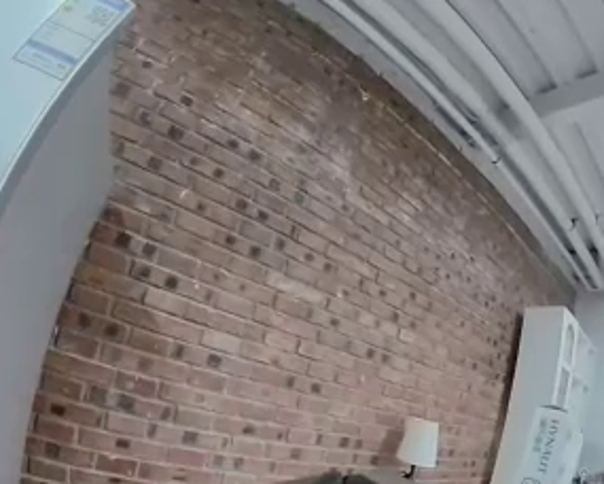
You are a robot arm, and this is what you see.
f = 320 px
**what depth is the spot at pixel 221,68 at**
1.07 m

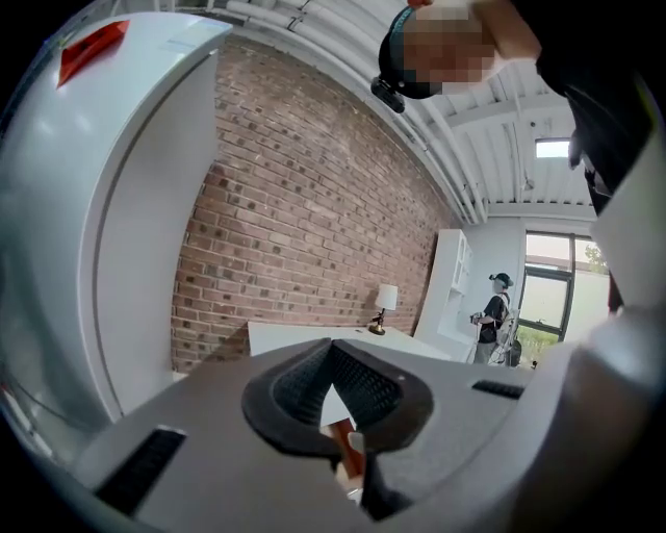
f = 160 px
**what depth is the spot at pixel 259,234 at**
0.72 m

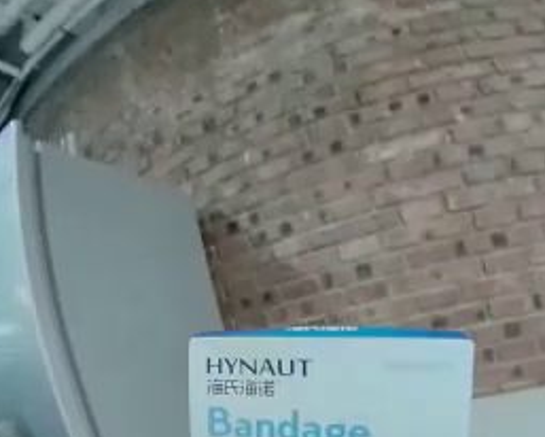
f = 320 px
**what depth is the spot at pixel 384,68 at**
0.92 m

